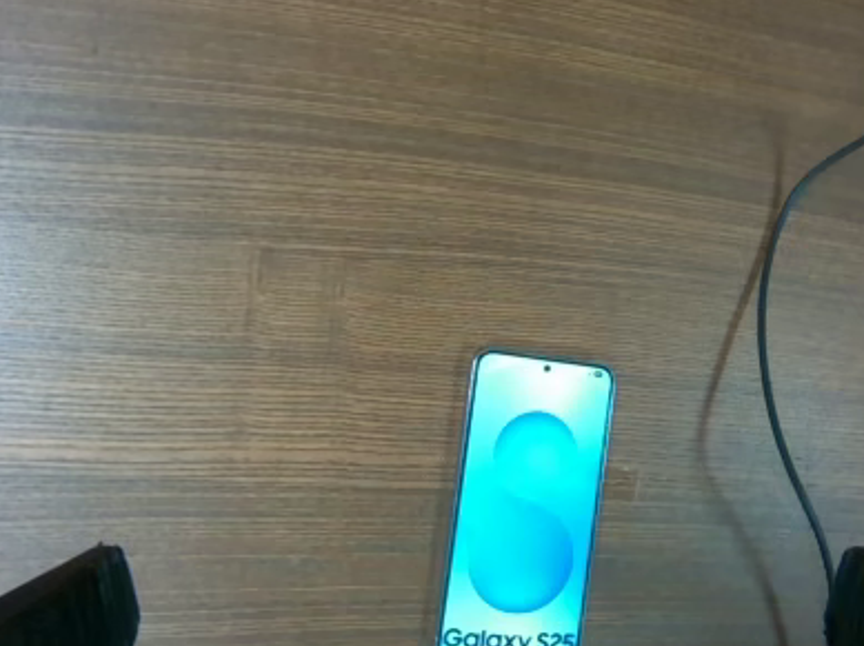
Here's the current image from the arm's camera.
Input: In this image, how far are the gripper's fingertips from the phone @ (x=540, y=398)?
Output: 24.8cm.
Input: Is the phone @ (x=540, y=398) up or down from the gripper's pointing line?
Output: Down.
